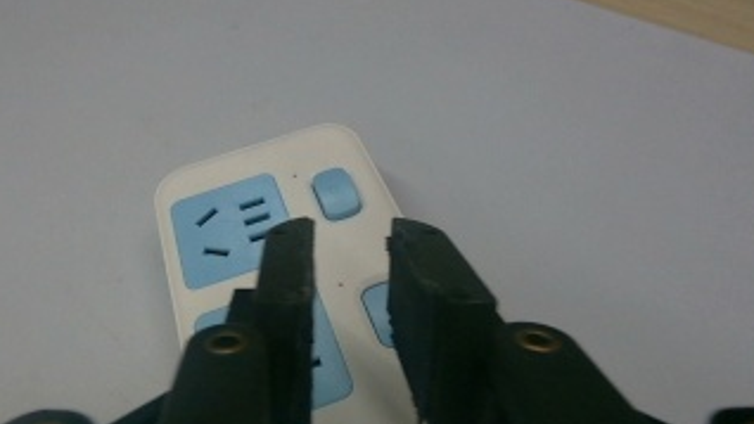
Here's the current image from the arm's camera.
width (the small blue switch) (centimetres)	1.2
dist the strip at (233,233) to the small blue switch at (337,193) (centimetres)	3.3
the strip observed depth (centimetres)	15.2
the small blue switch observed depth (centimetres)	15.4
